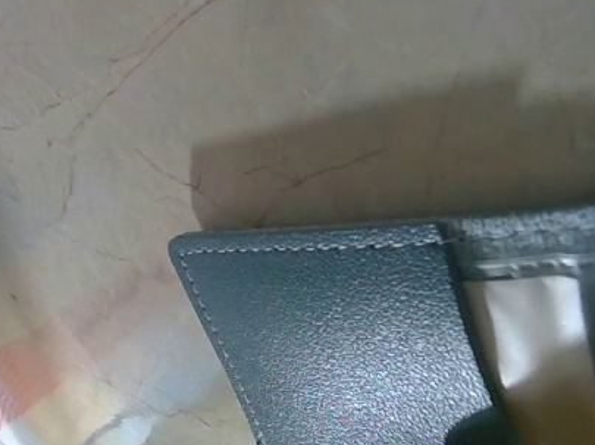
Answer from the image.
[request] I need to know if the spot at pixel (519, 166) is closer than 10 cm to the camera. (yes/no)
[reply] yes
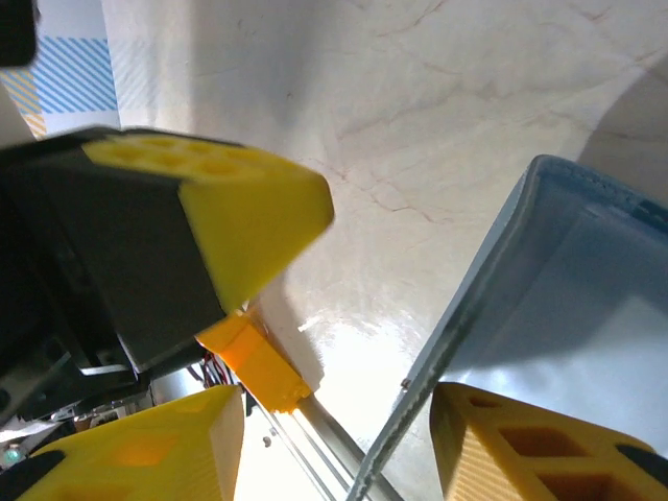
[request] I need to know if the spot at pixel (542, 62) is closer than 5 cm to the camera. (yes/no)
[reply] no
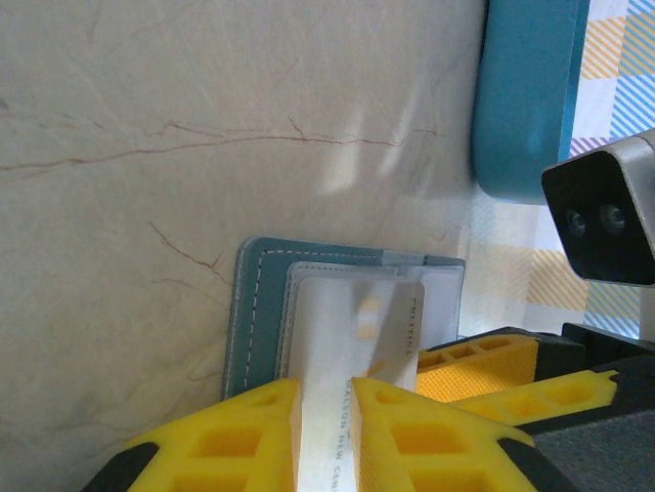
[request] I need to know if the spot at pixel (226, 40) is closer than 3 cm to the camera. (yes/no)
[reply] no
